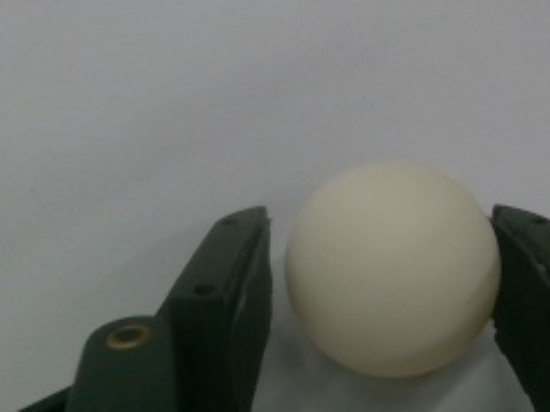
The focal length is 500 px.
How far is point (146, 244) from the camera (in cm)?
11.7
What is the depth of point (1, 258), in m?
0.114
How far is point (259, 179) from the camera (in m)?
0.128
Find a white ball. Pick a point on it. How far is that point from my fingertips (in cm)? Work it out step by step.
Where the fingertips would meet: pixel (373, 248), depth: about 11.4 cm
White ball: pixel (394, 255), depth: about 7.0 cm
Ahead = object depth - fingertip depth = 7.0 - 11.4 = -4.4 cm
Right of the fingertips: about -0.1 cm
Down from the fingertips: about -0.2 cm
Straight-line distance = sqrt(ahead^2 + right^2 + down^2) = sqrt((-4.4)^2 + (-0.1)^2 + (-0.2)^2) = 4.4 cm
